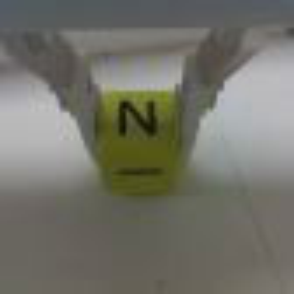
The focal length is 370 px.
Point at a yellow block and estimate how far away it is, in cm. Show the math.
Position in the image: (138, 141)
Edges: (99, 141), (176, 141)
Size in the image = 176 - 99 = 77 px
True size ≈ 3.6 cm
Depth = focal length × true size / size in the image = 370 × 3.6 / 77 = 17.3 cm
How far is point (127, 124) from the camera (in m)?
0.18
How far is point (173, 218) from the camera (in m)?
0.18
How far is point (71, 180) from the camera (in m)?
0.19
